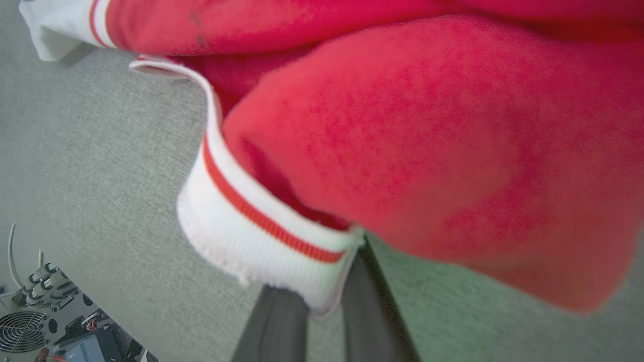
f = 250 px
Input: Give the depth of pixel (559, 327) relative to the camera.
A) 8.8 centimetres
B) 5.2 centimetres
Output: A
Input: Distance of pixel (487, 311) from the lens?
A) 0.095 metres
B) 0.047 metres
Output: A
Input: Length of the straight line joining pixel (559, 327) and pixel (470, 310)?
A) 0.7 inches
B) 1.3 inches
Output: B
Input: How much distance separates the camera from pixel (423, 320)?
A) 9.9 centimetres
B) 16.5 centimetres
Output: A
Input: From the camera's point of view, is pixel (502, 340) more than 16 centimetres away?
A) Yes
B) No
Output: B
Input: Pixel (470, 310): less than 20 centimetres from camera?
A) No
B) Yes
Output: B
